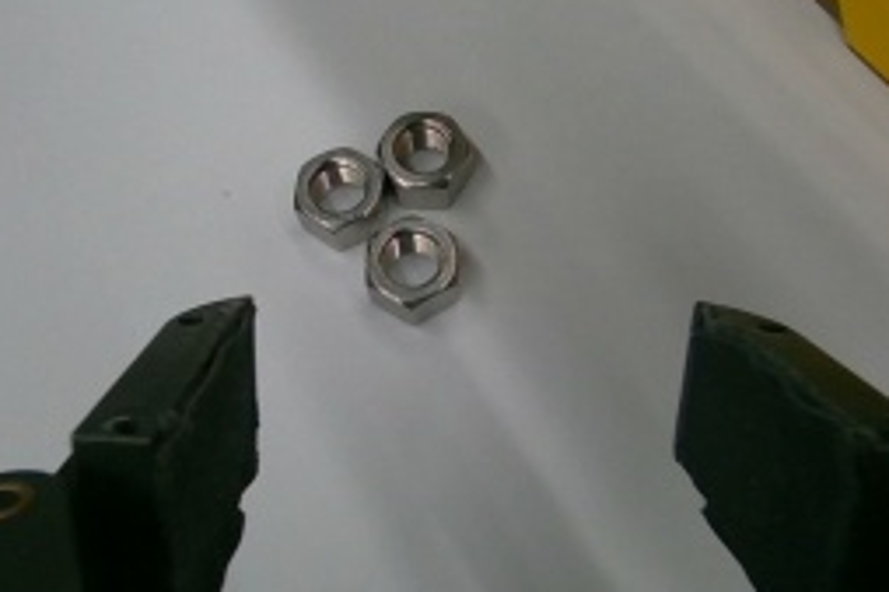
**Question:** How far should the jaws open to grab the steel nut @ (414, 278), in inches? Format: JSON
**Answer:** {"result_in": 0.8}

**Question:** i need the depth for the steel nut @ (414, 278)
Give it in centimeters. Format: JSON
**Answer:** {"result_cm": 18.2}

